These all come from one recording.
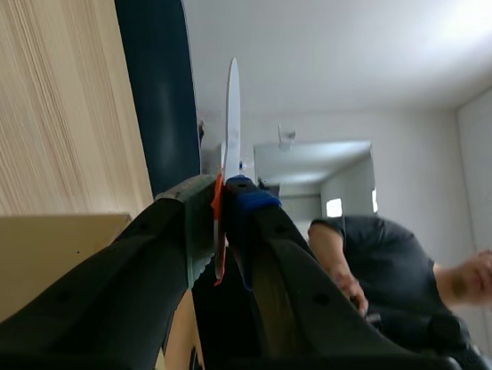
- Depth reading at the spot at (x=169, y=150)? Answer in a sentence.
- The spot at (x=169, y=150) sits about 60.9 cm away.
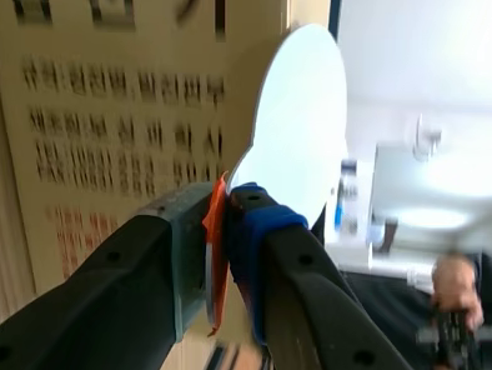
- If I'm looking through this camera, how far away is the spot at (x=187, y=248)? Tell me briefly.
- 10.2 cm, roughly.
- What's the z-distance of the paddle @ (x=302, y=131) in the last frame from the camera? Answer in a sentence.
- It's roughly 15.9 cm from the lens.
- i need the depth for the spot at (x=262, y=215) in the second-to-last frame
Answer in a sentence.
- It's about 9.9 cm away.
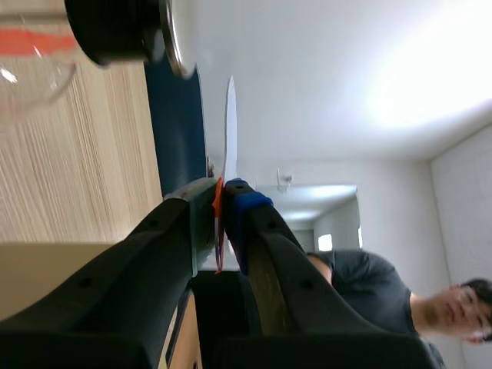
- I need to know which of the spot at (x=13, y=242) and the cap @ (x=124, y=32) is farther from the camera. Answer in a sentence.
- The spot at (x=13, y=242) lies farther out.
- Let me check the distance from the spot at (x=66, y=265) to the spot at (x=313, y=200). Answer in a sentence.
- I'd say 308.0 cm.
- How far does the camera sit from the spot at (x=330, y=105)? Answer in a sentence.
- It's about 201.4 cm away.
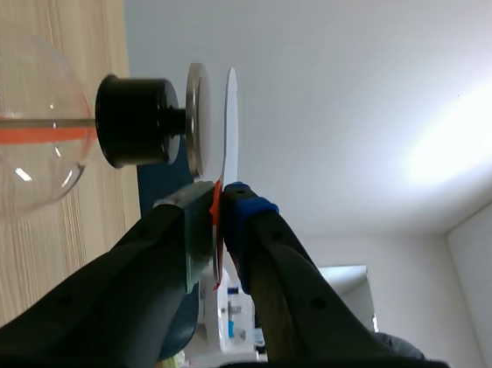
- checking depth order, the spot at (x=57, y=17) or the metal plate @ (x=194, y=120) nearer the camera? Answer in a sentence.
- That's the metal plate @ (x=194, y=120).
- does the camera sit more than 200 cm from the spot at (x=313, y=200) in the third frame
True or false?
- true
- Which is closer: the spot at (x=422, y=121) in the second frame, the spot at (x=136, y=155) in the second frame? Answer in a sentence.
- The spot at (x=136, y=155) in the second frame is closer to the camera.
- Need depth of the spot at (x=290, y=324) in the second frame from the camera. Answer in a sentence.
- The depth is 7.9 cm.
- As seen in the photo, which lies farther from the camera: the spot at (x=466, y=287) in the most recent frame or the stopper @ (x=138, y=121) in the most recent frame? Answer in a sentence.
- The spot at (x=466, y=287) in the most recent frame sits farther back.
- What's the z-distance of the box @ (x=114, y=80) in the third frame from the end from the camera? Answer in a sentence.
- It's 15.8 cm away.
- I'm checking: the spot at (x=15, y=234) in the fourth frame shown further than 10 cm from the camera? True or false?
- true
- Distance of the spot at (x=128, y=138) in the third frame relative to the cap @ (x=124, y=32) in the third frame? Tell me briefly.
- Close to 34.2 cm.
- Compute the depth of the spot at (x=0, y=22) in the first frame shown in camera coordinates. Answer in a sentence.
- It's 24.2 cm away.
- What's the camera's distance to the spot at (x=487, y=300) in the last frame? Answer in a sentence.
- It's roughly 242.3 cm from the lens.
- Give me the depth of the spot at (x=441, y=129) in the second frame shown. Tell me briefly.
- About 280.6 cm.
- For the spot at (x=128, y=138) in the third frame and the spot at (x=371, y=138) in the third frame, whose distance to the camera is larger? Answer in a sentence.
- My answer is the spot at (x=371, y=138) in the third frame.
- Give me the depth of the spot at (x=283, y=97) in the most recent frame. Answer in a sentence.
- It's about 149.2 cm away.
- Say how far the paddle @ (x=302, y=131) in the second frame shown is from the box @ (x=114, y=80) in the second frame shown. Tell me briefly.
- Looks like 6.3 cm.
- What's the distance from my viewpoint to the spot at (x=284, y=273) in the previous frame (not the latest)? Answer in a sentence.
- I'd estimate 6.9 cm.
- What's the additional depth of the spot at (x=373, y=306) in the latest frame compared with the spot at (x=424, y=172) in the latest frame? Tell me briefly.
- Just about 66.0 cm.
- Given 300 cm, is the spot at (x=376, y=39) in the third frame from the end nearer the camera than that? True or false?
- true
